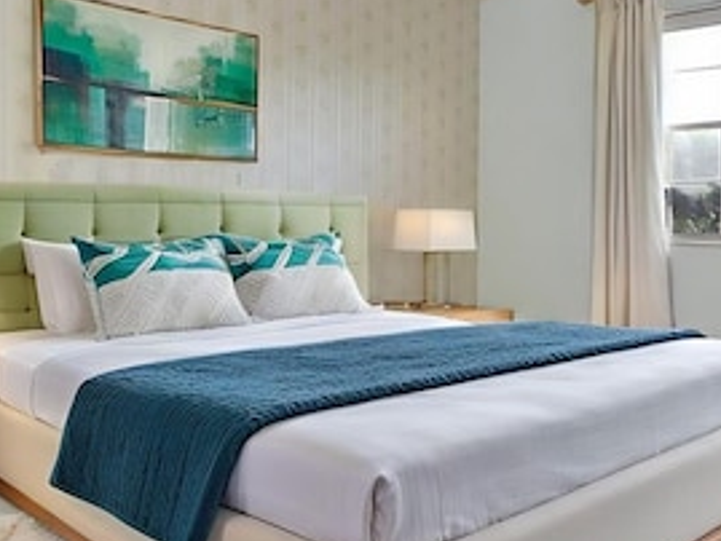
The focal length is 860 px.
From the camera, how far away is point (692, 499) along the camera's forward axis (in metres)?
2.50

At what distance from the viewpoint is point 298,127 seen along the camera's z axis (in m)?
4.75

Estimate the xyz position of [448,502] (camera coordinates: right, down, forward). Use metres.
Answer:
(0.18, 0.47, 1.79)

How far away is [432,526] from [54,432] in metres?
1.39

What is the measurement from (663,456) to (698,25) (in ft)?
10.8

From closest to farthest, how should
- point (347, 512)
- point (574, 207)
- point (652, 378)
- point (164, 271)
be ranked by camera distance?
point (347, 512), point (652, 378), point (164, 271), point (574, 207)

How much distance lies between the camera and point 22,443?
2796mm

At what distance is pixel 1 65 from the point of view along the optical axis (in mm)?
3582

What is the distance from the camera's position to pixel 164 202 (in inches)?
158

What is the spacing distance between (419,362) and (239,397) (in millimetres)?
690

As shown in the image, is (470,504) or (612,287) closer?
(470,504)

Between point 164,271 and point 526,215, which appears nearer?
point 164,271

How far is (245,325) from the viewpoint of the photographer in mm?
3541

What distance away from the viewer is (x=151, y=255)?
339cm

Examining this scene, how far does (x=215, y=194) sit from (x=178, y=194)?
22cm

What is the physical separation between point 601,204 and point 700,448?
2.84 meters

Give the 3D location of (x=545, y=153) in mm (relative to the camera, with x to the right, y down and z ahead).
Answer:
(1171, -750, 5564)

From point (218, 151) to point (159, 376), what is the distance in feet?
7.17

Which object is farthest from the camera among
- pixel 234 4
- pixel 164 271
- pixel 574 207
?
pixel 574 207

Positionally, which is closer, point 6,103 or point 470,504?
point 470,504

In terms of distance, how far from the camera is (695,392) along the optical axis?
2623 millimetres

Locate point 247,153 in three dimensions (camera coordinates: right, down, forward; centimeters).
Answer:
(-60, -62, 449)

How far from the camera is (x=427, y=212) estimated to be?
4942 mm
